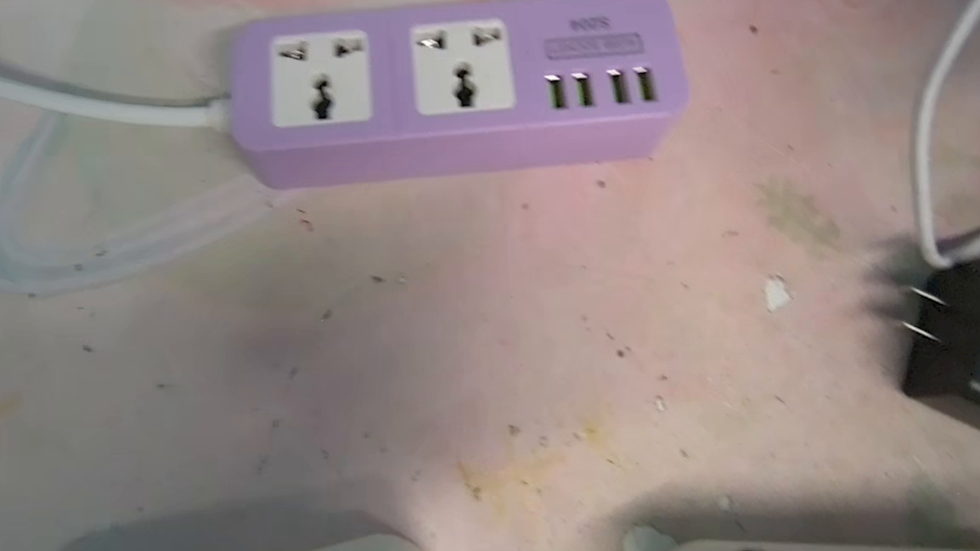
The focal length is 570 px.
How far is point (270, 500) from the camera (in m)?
0.188
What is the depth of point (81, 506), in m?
0.186
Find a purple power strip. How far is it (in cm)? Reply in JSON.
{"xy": [488, 85], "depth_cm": 19.5}
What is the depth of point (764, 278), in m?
0.208
